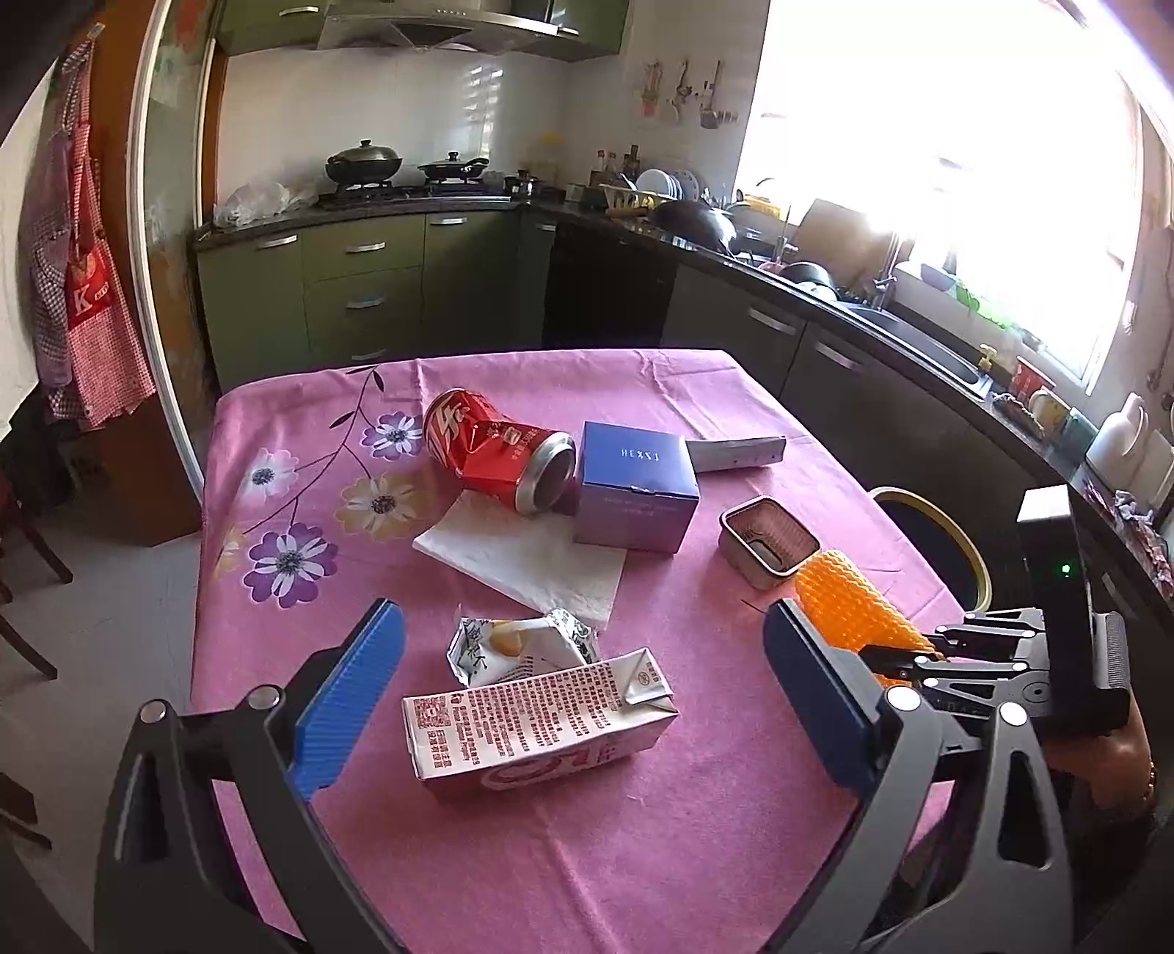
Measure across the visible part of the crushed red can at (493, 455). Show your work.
Actual size ≈ 5.4 cm
Edges: (476, 490), (511, 420)
Size in pixels = √((511 − 476)² + (490 − 420)²) = 78 px
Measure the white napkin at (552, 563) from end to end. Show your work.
Actual size ≈ 12.8 cm
Edges: (448, 511), (615, 595)
Size in pixels = √((615 − 448)² + (595 − 511)²) = 187 px
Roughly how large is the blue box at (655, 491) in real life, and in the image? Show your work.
Actual size ≈ 7.7 cm
Edges: (580, 481), (699, 497)
Size in pixels = √((699 − 580)² + (497 − 481)²) = 120 px
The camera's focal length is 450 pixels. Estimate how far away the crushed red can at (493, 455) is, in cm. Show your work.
Depth = focal length × actual size ÷ size in pixels = 450 × 5.4 ÷ 78 = 31.2 cm
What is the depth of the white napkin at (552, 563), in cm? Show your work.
Depth = focal length × actual size ÷ size in pixels = 450 × 12.8 ÷ 187 = 30.8 cm
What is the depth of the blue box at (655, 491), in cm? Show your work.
Depth = focal length × actual size ÷ size in pixels = 450 × 7.7 ÷ 120 = 28.9 cm
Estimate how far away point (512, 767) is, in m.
0.151
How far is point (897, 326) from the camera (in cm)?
95.3
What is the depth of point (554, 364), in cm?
47.9
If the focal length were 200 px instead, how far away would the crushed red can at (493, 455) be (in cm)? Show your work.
Depth = focal length × actual size ÷ size in pixels = 200 × 5.4 ÷ 78 = 13.8 cm
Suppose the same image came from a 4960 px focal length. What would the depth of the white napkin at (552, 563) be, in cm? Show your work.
Depth = focal length × actual size ÷ size in pixels = 4960 × 12.8 ÷ 187 = 339.5 cm
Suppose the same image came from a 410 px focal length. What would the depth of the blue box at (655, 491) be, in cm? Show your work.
Depth = focal length × actual size ÷ size in pixels = 410 × 7.7 ÷ 120 = 26.3 cm
